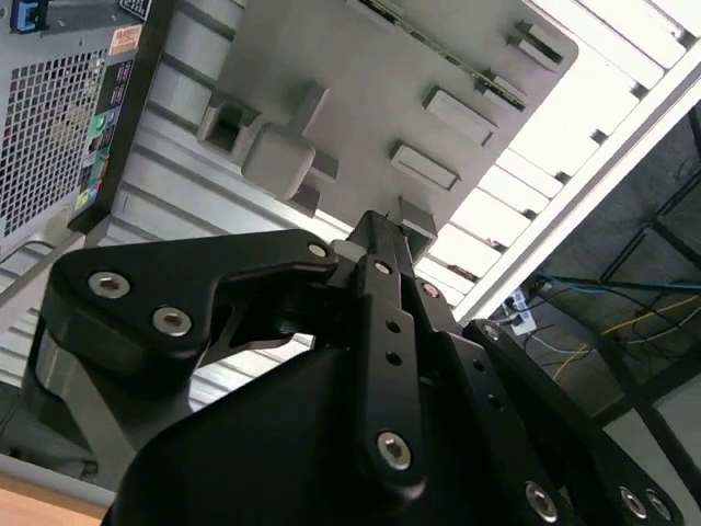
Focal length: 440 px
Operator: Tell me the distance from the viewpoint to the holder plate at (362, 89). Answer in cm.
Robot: 32.1
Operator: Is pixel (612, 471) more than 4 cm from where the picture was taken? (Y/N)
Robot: Y
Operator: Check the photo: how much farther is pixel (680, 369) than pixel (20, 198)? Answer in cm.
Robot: 101.8
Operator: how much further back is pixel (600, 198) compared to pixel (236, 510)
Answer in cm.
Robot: 30.8
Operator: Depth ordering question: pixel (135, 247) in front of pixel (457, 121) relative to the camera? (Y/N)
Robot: Y
